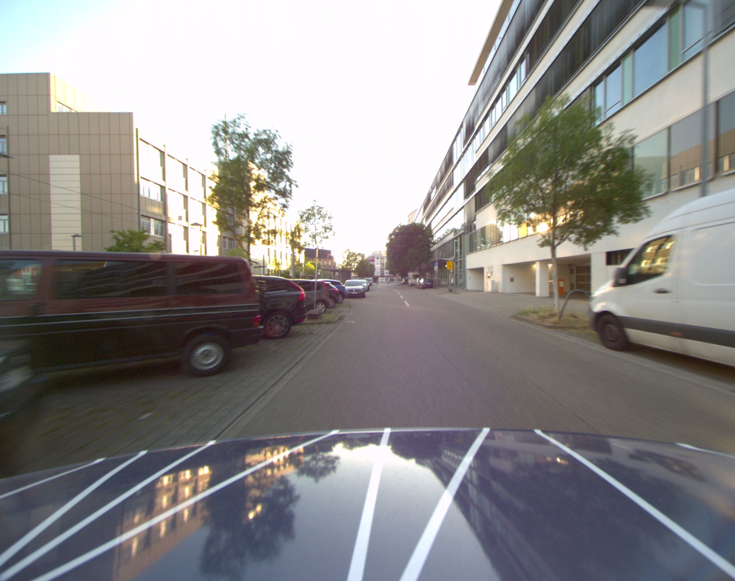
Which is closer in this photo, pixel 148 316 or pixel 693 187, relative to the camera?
pixel 148 316

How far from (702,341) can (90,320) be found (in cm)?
814

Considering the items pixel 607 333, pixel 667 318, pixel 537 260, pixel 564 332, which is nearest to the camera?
pixel 667 318

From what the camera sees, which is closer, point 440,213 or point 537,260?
point 537,260

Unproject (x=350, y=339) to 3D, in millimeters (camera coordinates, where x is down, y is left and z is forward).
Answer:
(1390, 456, 8423)

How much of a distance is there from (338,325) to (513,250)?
16.1 m

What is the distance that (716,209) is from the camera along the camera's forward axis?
3469 millimetres

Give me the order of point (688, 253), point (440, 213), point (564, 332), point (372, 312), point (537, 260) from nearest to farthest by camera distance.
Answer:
point (688, 253), point (564, 332), point (372, 312), point (537, 260), point (440, 213)

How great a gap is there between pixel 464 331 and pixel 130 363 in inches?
297

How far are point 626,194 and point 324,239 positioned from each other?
56.9 ft

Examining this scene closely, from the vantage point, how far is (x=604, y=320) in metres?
5.50

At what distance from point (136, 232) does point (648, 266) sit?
40598 mm

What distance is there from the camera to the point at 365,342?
8.03m

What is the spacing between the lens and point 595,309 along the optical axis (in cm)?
565

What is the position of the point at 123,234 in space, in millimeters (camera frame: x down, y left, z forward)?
(-6045, 26197, 33551)

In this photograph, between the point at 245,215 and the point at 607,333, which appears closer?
the point at 607,333

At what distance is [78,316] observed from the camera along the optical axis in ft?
13.5

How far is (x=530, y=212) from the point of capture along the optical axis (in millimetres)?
9046

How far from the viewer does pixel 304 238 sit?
68.7ft

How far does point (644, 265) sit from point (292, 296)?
7460mm

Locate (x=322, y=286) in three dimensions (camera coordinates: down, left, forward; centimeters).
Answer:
(-18, 197, 1331)

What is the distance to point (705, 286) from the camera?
3544 millimetres

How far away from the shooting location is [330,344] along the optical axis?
793cm
